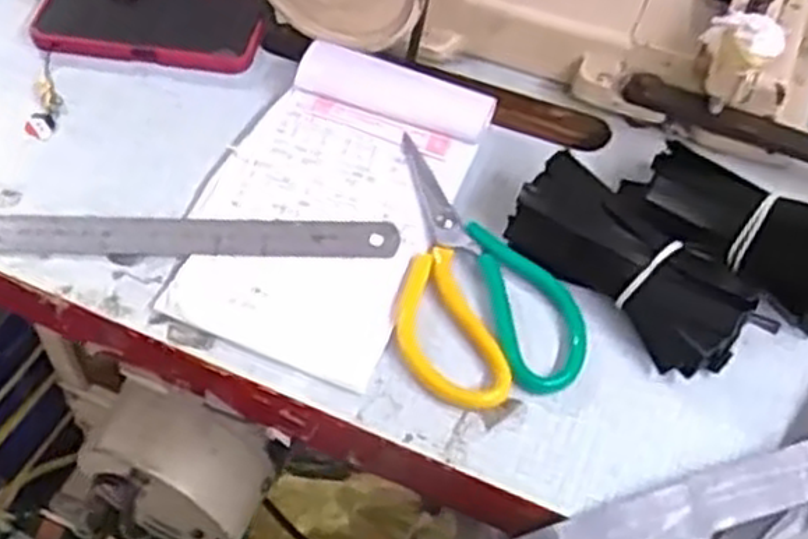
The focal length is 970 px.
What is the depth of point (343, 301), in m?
0.599
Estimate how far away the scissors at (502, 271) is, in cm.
57.1
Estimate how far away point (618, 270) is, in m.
0.531
